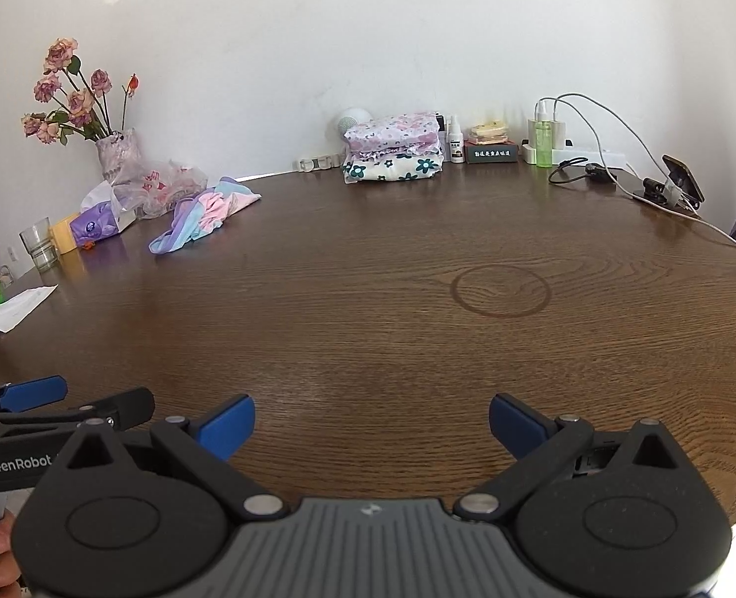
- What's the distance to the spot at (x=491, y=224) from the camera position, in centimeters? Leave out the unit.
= 37.8
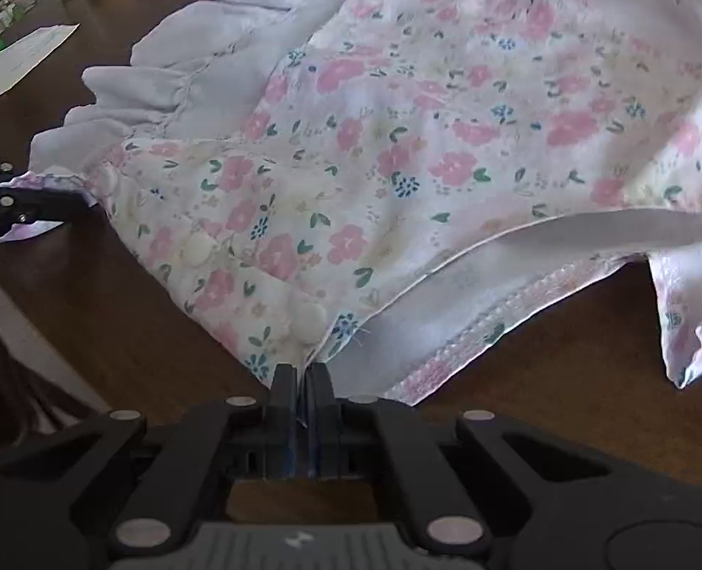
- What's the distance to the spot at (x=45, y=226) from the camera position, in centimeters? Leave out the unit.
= 27.2
